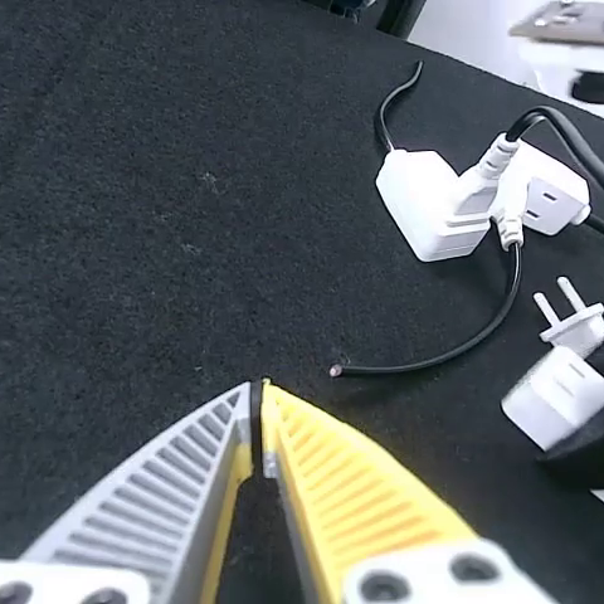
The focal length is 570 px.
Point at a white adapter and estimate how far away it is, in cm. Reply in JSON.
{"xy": [438, 208], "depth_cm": 22.7}
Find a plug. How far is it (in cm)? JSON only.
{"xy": [580, 332], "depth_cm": 21.6}
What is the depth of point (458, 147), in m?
0.303
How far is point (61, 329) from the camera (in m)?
0.166
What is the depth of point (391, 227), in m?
0.244
